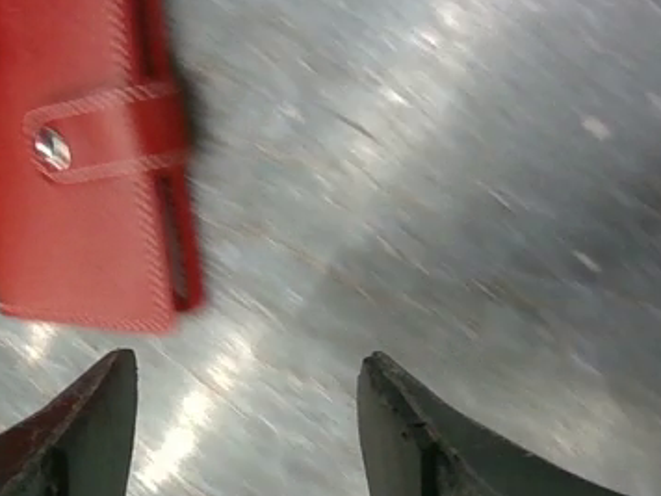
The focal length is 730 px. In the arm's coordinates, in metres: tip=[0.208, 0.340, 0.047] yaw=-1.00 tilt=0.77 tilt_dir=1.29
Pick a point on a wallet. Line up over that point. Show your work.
Wallet: pixel (45, 17)
Where the gripper would land: (327, 310)
Gap right in the image ≈ -0.072 m
Gap up in the image ≈ 0.069 m
Image right, in the arm's axes = (cos(yaw), sin(yaw)) = (cos(-1.00), sin(-1.00)) = (0.540, -0.841)
Image up, in the arm's axes = (-sin(yaw), cos(yaw)) = (0.841, 0.540)
Move = gap right × image right + gap up × image up = -0.072 × (0.540, -0.841) + 0.069 × (0.841, 0.540) = (0.019, 0.098) m
Target = tip + move = (0.208, 0.340) + (0.019, 0.098) = (0.227, 0.438) m
Length of the move = √(0.019² + 0.098²) = 0.100 m
Already lined up (within 0.02 m)? 0.100 ≥ 0.02, so no
